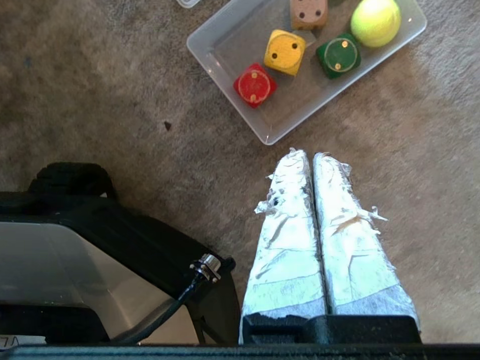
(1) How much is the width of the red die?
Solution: about 2.0 in
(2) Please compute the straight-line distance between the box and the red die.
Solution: about 3.0 in
